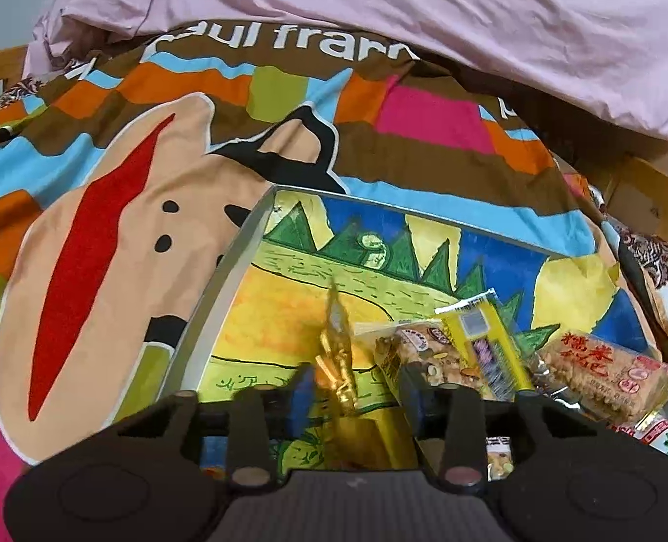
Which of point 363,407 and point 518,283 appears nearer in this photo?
point 363,407

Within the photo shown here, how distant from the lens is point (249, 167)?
1.003ft

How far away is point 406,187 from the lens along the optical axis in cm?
35.8

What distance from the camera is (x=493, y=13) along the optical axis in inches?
15.66

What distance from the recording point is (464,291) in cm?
29.4

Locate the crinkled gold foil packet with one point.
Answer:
(338,360)

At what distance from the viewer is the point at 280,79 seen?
1.210ft

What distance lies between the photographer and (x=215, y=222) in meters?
0.263

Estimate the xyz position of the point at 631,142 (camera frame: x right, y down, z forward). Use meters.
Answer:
(0.539, -0.245, 0.463)

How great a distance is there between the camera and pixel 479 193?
37.1cm

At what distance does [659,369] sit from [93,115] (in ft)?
1.759

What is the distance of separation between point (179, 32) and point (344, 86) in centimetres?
26.9

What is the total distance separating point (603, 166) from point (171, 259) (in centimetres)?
72.5

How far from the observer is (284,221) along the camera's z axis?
0.311 metres

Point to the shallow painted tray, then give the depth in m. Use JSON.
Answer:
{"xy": [219, 287], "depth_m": 0.228}

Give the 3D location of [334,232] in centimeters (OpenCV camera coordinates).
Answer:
(0.0, -3.3, 31.1)

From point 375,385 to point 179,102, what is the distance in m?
0.319

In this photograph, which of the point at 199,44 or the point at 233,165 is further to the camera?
the point at 199,44
